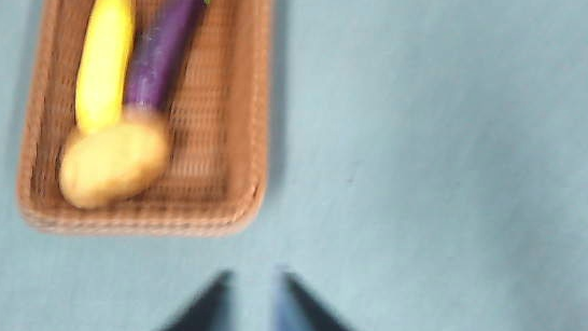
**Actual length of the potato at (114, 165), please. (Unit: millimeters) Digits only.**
95

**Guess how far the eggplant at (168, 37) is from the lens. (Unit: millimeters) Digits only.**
436

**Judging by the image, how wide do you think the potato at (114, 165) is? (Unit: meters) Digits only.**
0.060

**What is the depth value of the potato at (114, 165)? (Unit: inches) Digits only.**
15.1

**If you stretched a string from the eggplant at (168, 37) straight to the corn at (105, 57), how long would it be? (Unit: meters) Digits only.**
0.059

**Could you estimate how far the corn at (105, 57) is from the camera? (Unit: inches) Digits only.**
16.8

